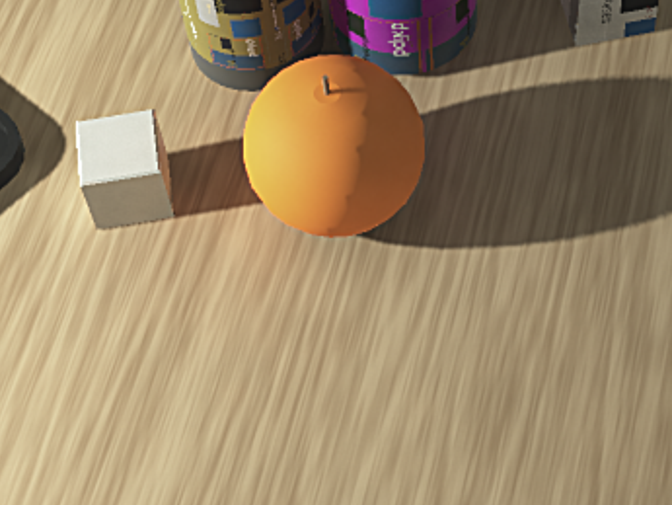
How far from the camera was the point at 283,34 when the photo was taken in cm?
72.1

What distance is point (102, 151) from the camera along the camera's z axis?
2.262 feet

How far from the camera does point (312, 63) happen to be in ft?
2.182

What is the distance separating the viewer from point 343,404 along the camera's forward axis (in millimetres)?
651
